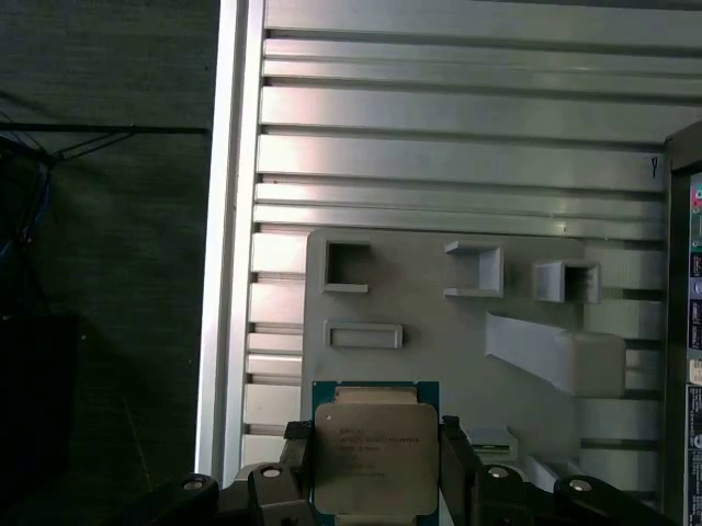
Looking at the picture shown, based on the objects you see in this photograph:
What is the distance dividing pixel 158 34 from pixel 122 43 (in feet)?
0.356

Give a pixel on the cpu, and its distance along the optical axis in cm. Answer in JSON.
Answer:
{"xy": [376, 437], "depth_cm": 14.9}

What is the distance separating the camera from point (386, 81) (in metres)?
0.353

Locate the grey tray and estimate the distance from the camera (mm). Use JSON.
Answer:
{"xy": [440, 330], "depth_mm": 337}

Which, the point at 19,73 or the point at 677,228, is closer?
the point at 677,228

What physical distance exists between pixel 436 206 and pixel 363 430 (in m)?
0.235

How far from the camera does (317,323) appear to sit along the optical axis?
337 mm

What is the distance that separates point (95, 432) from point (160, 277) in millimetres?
455

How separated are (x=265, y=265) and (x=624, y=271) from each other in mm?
287

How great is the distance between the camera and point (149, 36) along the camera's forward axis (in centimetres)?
124.5

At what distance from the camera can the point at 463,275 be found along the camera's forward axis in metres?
0.339

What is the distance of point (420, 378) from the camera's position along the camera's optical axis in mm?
335

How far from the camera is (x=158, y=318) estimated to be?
47.25 inches

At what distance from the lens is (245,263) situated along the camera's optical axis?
1.138 feet

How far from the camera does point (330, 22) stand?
1.166ft

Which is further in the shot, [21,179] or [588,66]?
[21,179]

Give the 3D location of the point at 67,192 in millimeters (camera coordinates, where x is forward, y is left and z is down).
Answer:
(1223, 798, -213)

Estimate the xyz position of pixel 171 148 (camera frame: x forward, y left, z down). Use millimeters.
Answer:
(1230, 503, -338)

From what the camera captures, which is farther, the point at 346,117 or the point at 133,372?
the point at 133,372
